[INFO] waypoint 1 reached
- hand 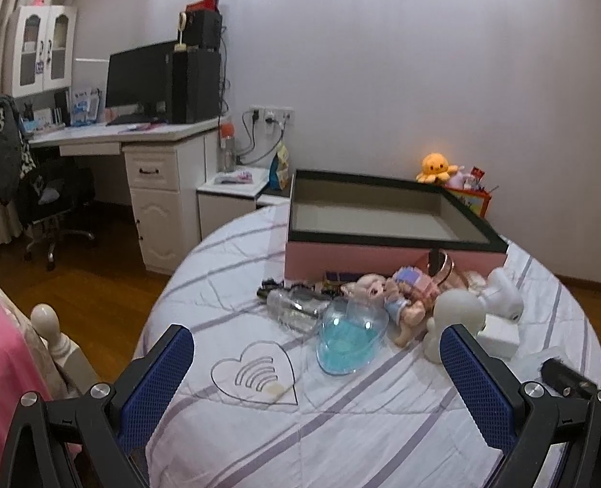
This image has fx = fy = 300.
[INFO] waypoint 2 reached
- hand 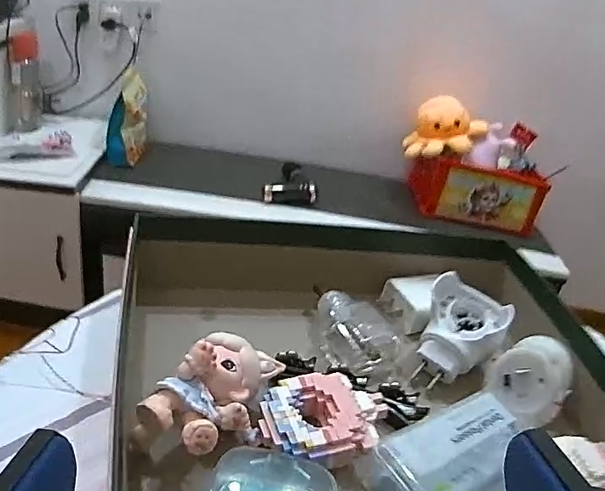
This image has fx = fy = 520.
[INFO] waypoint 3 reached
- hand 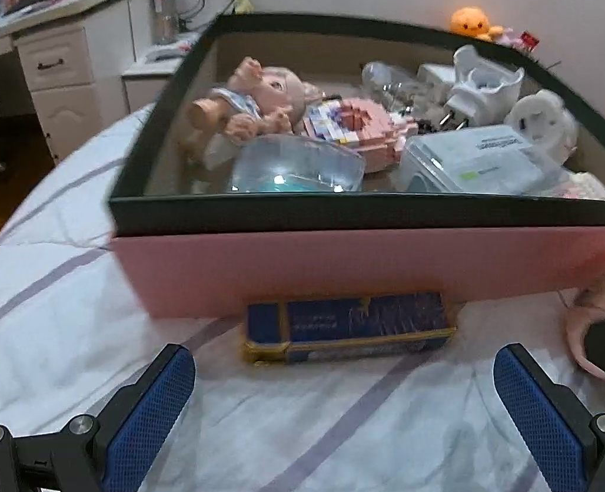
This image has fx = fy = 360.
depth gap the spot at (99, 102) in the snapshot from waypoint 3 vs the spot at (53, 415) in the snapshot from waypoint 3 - 0.82 metres.
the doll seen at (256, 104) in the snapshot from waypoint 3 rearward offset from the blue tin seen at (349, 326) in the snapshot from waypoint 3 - 0.06 metres.
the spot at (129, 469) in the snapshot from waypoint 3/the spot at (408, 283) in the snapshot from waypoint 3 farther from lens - The spot at (408, 283) in the snapshot from waypoint 3.
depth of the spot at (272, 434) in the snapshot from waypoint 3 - 0.11 metres.
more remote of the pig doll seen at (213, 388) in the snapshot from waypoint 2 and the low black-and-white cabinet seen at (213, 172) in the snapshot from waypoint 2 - The low black-and-white cabinet.
